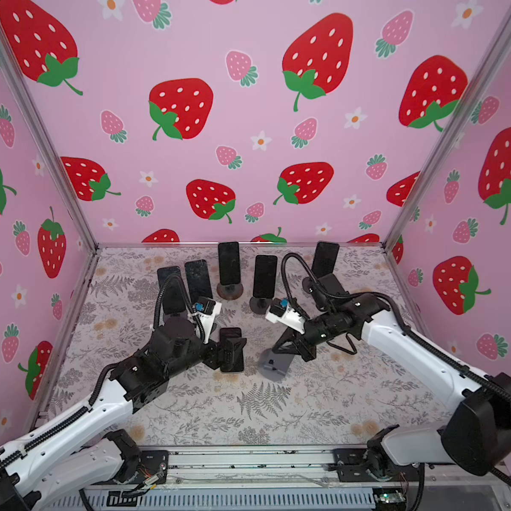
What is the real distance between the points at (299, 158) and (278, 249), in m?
0.360
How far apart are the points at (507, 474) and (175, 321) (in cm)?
88.5
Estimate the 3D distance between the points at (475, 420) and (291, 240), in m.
0.917
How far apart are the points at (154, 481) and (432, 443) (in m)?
0.587
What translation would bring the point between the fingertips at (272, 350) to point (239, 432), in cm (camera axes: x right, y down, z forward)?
-7.8, 22.4, 4.3
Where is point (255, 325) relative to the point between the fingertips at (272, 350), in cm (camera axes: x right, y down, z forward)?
-1.7, -2.0, 24.1
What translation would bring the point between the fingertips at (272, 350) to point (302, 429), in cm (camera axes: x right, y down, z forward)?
8.7, 22.0, 5.3
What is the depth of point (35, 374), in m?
0.916
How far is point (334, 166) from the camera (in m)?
1.023
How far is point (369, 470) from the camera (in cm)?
73.3
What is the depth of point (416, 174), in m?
1.040
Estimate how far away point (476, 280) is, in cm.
83.4
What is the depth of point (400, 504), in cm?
71.5
